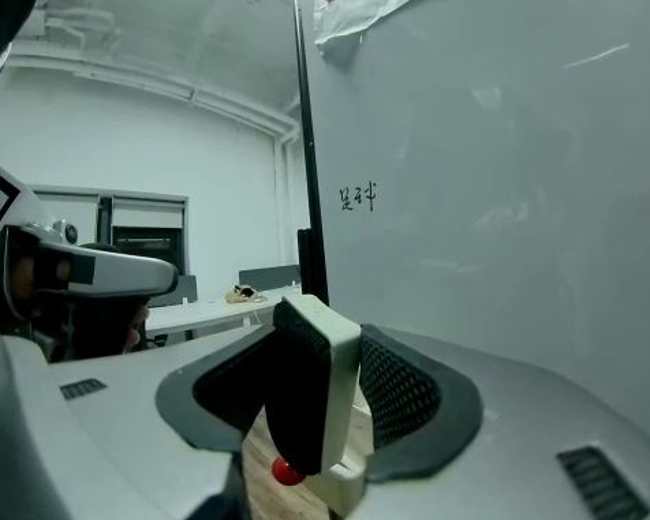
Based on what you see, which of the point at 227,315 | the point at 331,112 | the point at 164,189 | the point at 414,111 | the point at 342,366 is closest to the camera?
the point at 342,366

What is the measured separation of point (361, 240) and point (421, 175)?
0.09m

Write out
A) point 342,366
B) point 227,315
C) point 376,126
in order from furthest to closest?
point 227,315, point 376,126, point 342,366

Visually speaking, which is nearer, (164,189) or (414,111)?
(414,111)

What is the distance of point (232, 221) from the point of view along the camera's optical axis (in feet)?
6.75

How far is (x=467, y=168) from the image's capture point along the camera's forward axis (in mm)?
128

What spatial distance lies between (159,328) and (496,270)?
152.8 centimetres

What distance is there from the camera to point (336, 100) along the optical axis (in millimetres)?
207

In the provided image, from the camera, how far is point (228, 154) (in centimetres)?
199.6

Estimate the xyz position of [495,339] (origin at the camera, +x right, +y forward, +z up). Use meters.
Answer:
(0.125, 0.127, -0.062)

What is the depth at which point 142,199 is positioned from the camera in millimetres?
1514

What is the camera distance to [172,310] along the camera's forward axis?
1.39 m

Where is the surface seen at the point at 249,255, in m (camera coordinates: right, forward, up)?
(-0.824, 2.174, 0.034)

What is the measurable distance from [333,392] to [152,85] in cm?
248.8

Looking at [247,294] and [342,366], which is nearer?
[342,366]

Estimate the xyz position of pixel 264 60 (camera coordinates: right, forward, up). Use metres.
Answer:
(-0.722, 1.731, 2.348)

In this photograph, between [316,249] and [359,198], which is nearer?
[359,198]

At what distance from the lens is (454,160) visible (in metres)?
0.13

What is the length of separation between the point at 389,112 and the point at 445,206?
0.348 feet

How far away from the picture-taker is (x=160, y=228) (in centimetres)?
172.0

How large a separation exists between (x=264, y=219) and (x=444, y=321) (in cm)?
235.5

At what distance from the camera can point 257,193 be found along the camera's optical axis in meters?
2.26

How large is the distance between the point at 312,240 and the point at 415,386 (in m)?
0.22
